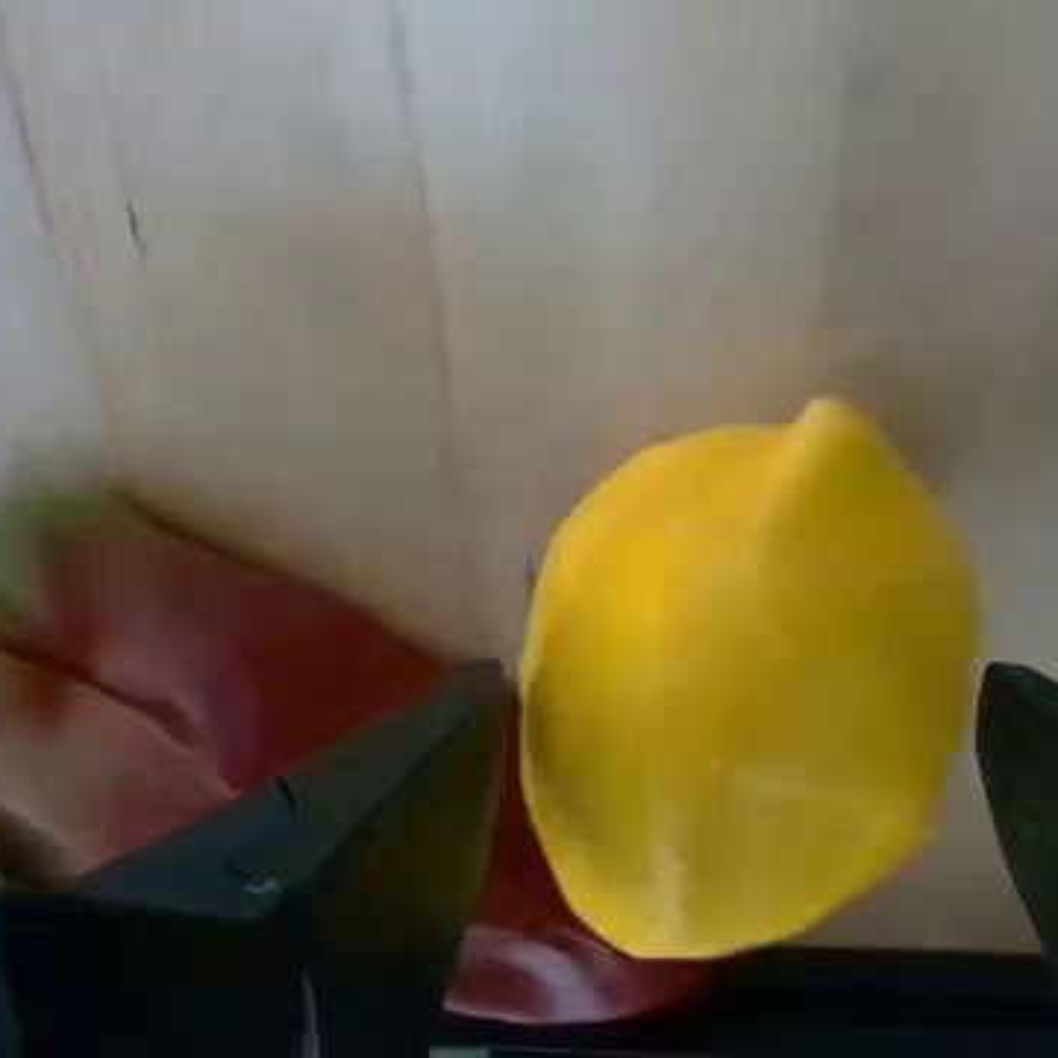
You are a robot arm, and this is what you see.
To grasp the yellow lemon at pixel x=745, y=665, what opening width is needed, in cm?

5.0 centimeters

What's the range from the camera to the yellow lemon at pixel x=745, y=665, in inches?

3.5 inches

